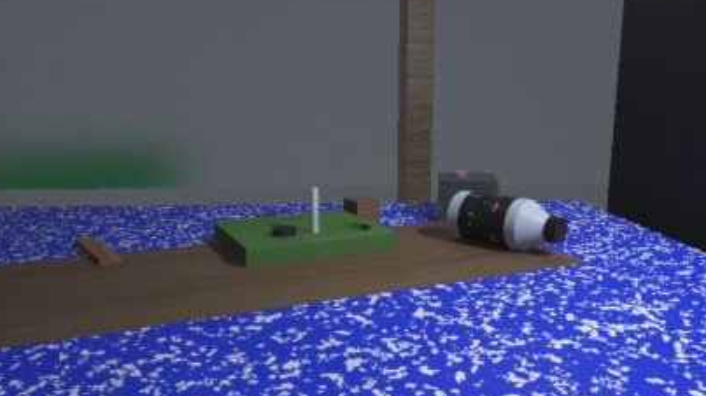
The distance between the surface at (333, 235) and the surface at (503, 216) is 18.9cm.
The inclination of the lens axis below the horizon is 10 degrees.
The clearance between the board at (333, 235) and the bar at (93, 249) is 11.4cm.
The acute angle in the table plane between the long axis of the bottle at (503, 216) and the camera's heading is 45 degrees.
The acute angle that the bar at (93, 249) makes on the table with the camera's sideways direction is 54 degrees.
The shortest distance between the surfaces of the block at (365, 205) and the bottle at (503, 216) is 12.3cm.
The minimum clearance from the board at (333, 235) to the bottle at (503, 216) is 7.0cm.
